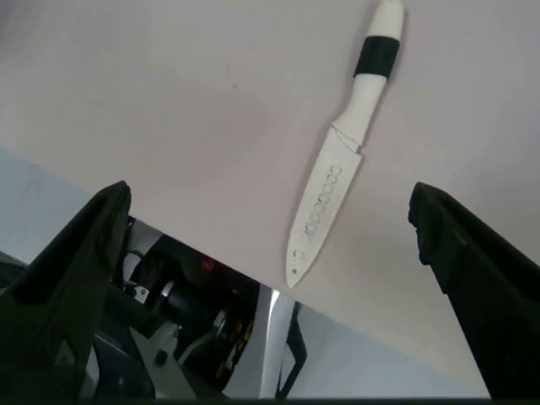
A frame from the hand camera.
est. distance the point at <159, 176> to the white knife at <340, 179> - 13.5 cm
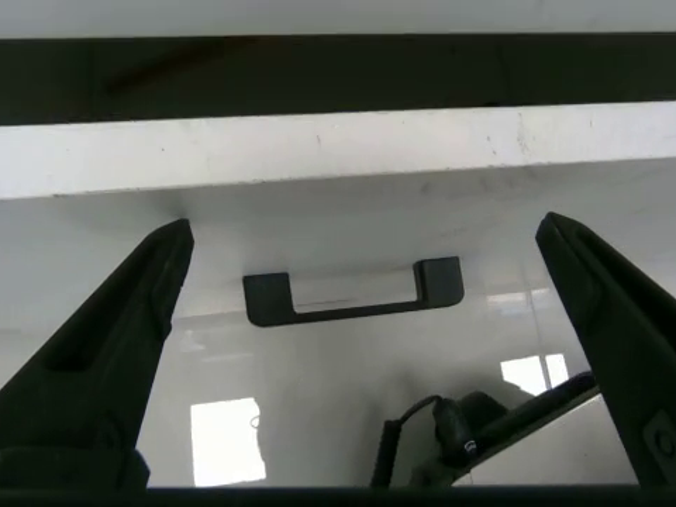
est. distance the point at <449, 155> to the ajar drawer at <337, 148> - 2.9 cm
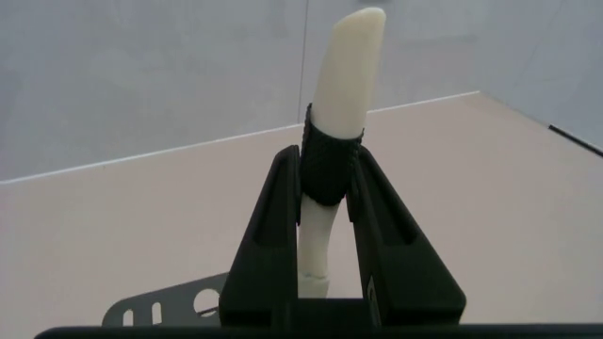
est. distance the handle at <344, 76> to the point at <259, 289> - 6.2 cm
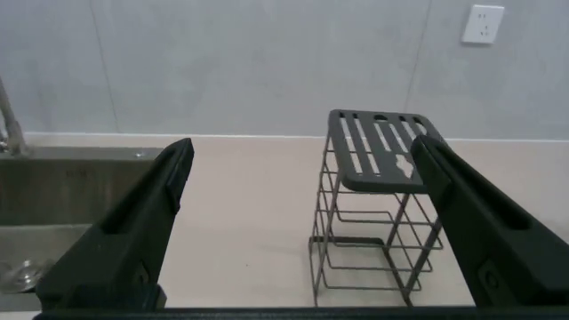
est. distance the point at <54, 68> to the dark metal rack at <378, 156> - 77.4 cm
